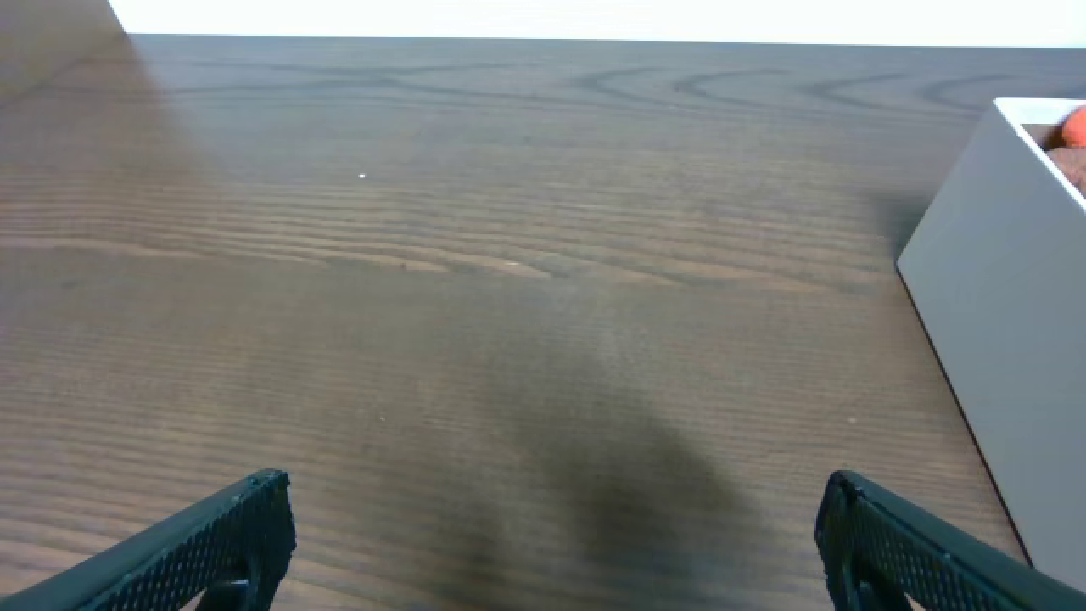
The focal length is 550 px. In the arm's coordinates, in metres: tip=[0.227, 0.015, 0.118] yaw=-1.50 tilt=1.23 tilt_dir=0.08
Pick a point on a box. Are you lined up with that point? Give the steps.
Box: at (993, 257)
Spot straight below the gripper: below the image
Error right in the image ≈ 0.189 m
Error up in the image ≈ 0.138 m
Image right, in the arm's axes = (cos(yaw), sin(yaw)) = (cos(-1.50), sin(-1.50)) = (0.071, -0.997)
Image up, in the arm's axes = (-sin(yaw), cos(yaw)) = (0.997, 0.071)
Move = error right × image right + error up × image up = 0.189 × (0.071, -0.997) + 0.138 × (0.997, 0.071) = (0.151, -0.179) m
Target = tip + move = (0.227, 0.015) + (0.151, -0.179) = (0.378, -0.164) m
Length of the move = √(0.151² + (-0.179)²) = 0.234 m
Lined up (within 0.02 m)? 0.234 ≥ 0.02, so no
